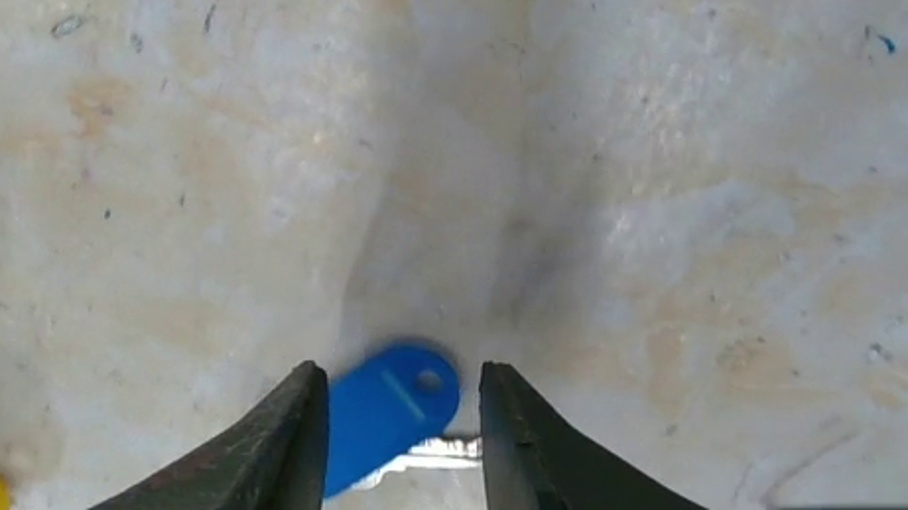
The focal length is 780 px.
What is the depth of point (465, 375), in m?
0.163
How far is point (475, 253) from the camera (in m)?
0.151
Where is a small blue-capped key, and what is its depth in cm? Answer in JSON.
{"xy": [394, 402], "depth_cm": 16.0}
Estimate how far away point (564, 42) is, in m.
0.131
